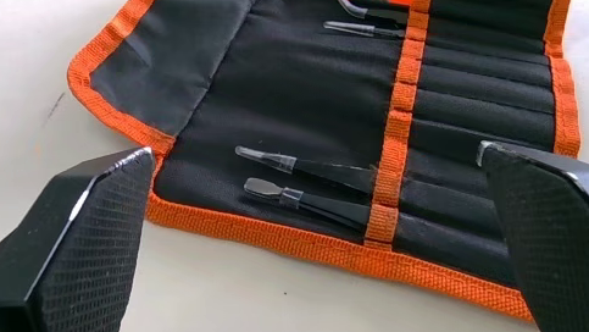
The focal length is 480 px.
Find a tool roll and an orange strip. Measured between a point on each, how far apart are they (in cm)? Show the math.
Tool roll: at (218, 60), depth ≈ 22.2 cm
Orange strip: at (384, 212), depth ≈ 16.5 cm
Difference in the image plane ≈ 8.8 cm
Depth difference = 22.2 - 16.5 = 5.7 cm
Straight-line distance = √(difference in the image plane² + depth difference²) = √(8.8² + 5.7²) = 10.5 cm
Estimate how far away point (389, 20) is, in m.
0.246
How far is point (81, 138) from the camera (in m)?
0.196
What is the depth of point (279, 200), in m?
0.171
